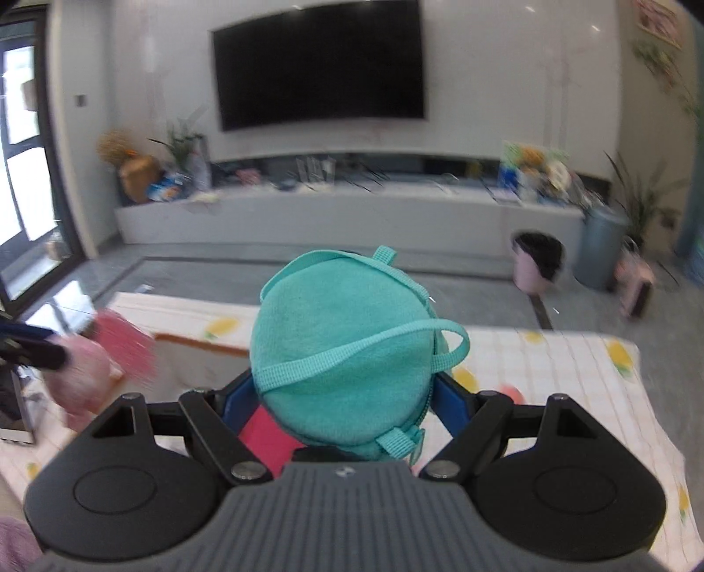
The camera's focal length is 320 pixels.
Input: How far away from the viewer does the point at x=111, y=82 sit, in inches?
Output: It's 66.1 in away.
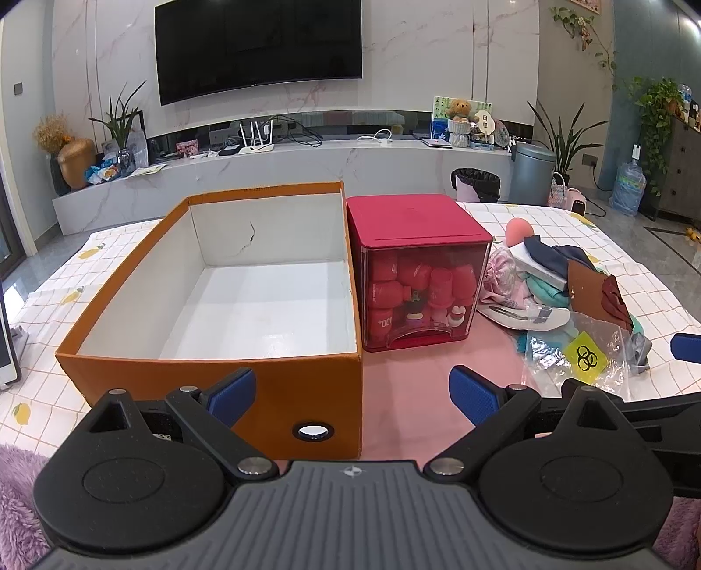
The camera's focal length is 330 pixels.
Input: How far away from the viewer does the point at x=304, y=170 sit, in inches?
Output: It's 65.9 in away.
